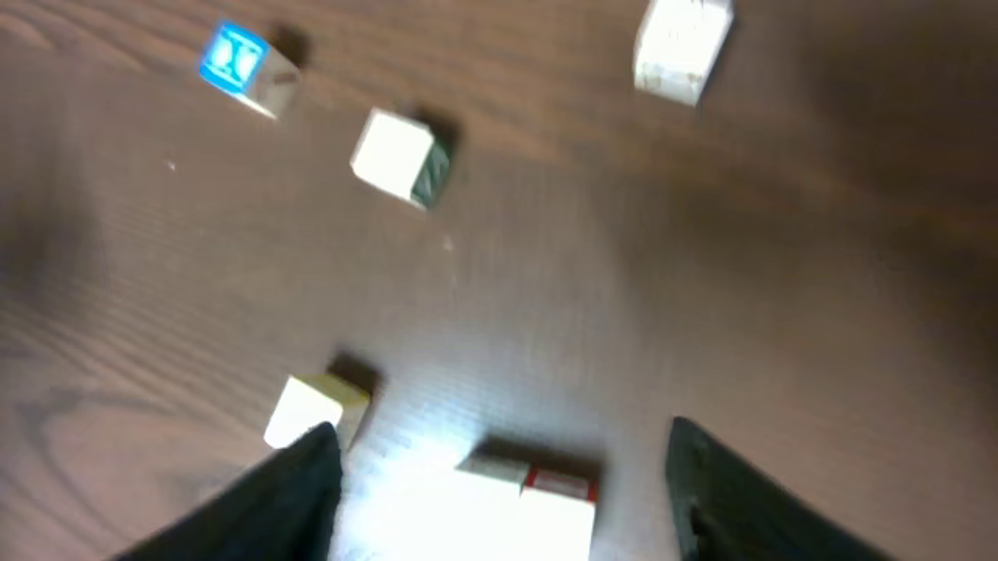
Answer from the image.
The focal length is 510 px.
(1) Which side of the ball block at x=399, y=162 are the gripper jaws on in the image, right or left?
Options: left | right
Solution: right
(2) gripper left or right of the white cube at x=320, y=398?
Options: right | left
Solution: right
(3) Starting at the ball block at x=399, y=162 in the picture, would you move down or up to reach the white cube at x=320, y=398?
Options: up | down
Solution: down
